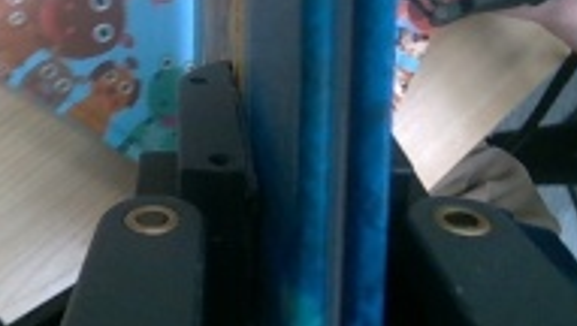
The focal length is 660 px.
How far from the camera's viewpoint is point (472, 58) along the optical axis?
1.606ft

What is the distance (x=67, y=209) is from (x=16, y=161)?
0.124ft

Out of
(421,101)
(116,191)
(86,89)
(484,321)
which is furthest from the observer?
(421,101)

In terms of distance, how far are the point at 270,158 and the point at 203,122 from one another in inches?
0.77

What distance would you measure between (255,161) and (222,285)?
0.057 ft

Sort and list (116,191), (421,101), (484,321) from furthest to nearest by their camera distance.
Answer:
(421,101) > (116,191) > (484,321)

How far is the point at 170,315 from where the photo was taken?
61 millimetres

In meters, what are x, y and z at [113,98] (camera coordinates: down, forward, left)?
(-0.033, 0.325, 0.089)

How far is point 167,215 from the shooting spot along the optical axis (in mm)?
77

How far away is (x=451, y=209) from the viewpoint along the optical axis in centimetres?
8.3

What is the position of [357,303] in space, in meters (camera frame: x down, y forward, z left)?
(0.014, 0.069, -0.007)

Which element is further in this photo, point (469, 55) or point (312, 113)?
point (469, 55)

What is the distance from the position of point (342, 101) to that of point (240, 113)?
42mm

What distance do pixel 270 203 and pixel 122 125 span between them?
0.857 feet

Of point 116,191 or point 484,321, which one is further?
point 116,191

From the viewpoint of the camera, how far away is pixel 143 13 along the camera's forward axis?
328 mm

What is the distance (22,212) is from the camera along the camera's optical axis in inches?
12.85

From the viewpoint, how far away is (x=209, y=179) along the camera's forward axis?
85mm

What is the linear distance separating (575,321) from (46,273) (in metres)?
0.316

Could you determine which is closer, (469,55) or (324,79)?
(324,79)

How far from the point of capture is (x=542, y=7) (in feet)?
1.250

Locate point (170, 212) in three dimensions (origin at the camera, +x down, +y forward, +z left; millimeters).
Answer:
(6, 78, 14)

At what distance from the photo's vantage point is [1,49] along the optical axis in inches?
11.47
